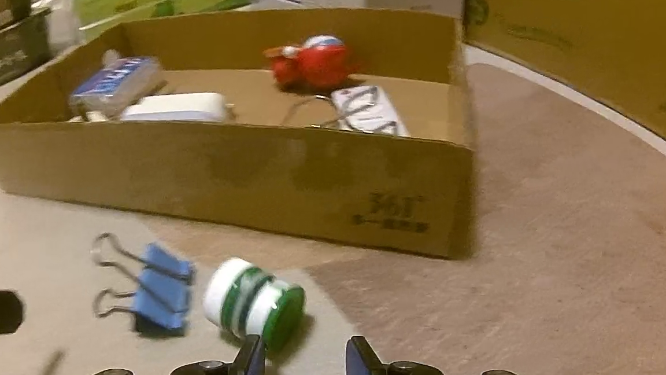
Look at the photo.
- If the picture were rotated 90 degrees clockwise, would the red toy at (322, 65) appear below or above the blue binder clip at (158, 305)?
- Below
- Would pushing the blue binder clip to the right, as seen from the camera, move it toward the red toy?
- Yes
- If this photo were turned upside down, which would then appear lower in it: the blue binder clip or the red toy?
- The red toy
- Suppose the blue binder clip and the red toy were aligned directly in front of the lens, one behind the other. Which would hide the other, the blue binder clip or the red toy?
- The blue binder clip
- Were both items moved onto the same ray from the camera without changing their distances, which would be the occluder, the blue binder clip or the red toy?
- The blue binder clip
